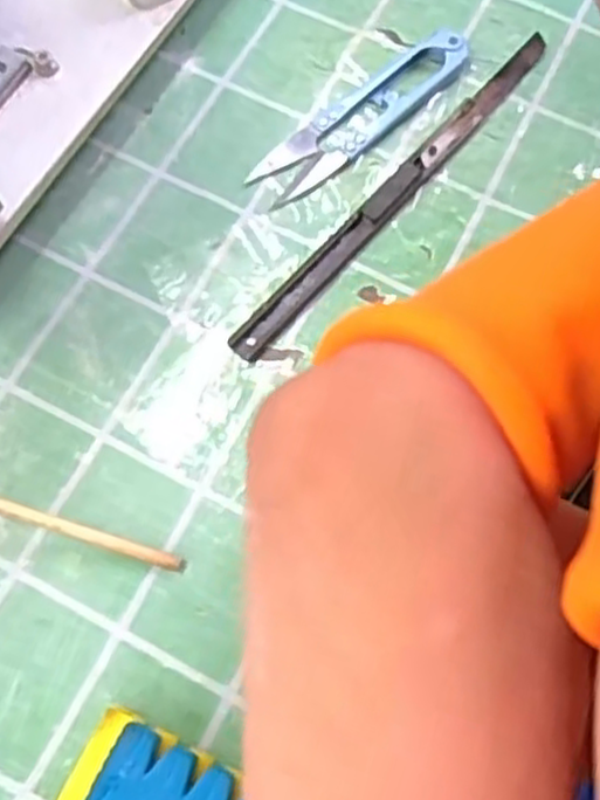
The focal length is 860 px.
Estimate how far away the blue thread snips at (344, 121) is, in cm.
33.5
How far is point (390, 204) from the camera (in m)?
0.322
